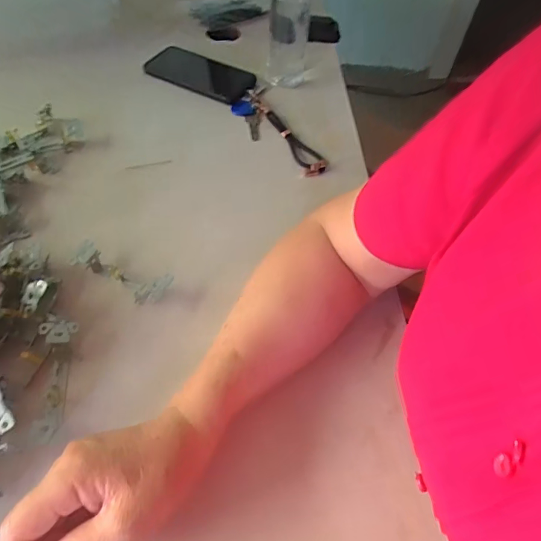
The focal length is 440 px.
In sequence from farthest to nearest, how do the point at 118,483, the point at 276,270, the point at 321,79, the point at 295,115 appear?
1. the point at 321,79
2. the point at 295,115
3. the point at 276,270
4. the point at 118,483

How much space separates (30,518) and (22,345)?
169mm

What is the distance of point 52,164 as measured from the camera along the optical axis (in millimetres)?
539

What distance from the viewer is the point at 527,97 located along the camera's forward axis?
22.8cm

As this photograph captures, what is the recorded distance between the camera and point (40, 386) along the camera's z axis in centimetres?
37.8

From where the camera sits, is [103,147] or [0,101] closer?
[103,147]

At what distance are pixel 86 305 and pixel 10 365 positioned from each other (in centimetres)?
8.3

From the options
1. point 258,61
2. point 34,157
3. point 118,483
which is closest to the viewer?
point 118,483

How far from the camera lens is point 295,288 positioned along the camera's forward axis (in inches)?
15.18

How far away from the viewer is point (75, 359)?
39.5cm

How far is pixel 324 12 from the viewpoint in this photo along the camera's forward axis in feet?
2.335

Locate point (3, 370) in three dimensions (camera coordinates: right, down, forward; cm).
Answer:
(-22.9, 8.6, 37.4)

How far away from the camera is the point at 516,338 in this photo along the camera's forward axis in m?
0.242

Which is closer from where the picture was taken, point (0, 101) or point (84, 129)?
point (84, 129)

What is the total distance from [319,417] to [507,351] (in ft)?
0.582

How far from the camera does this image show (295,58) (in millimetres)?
700

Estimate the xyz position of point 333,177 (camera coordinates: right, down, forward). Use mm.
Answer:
(81, -120, 560)

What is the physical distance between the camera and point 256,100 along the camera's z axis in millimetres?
636

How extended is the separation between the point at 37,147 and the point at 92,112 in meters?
0.238

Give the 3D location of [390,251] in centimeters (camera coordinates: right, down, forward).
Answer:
(9.5, -1.5, 34.7)

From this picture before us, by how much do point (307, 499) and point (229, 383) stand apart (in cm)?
10.9

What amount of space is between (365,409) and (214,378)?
0.466ft

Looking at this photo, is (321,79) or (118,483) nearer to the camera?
(118,483)
